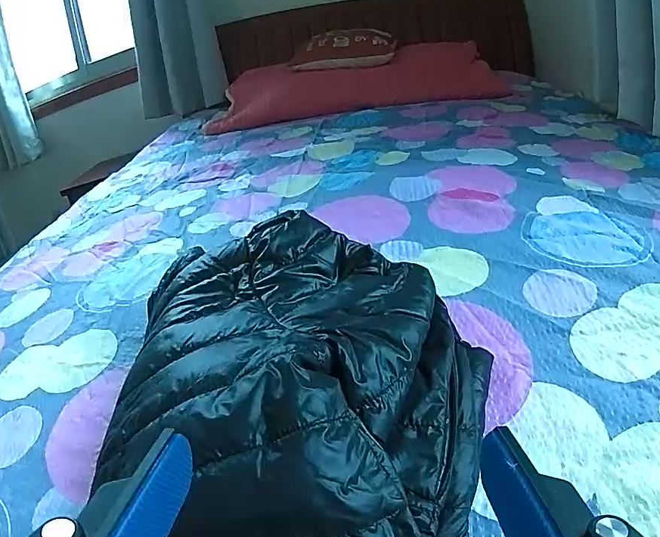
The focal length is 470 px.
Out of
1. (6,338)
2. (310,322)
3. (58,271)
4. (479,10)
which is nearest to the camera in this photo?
(310,322)

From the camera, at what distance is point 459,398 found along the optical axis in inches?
10.68

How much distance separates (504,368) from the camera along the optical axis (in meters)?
0.352

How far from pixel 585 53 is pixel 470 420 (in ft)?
4.505

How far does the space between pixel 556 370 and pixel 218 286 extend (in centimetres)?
28.0

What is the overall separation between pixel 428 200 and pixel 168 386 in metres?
0.494

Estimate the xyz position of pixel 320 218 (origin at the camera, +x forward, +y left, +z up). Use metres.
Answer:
(0.666, 0.013, 0.071)

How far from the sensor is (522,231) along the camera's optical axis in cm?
54.0

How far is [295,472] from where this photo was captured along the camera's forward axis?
185mm

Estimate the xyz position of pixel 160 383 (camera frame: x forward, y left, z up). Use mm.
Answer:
(262, 103, -67)

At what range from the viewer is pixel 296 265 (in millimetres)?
356

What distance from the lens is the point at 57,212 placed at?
7.071 feet

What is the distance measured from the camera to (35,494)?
29.3cm

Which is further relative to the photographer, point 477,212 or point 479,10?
point 479,10

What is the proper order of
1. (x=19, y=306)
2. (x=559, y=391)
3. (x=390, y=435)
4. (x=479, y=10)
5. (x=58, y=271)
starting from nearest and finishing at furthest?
(x=390, y=435) → (x=559, y=391) → (x=19, y=306) → (x=58, y=271) → (x=479, y=10)

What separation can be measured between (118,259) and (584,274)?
0.640 m

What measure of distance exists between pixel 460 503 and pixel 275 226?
0.260 meters

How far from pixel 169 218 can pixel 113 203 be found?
0.900 ft

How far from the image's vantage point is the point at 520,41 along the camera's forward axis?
64.49 inches

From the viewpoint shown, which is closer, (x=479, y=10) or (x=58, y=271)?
(x=58, y=271)

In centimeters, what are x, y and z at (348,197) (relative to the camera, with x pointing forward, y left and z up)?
(71.7, -2.9, 11.1)

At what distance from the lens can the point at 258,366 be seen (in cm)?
23.2
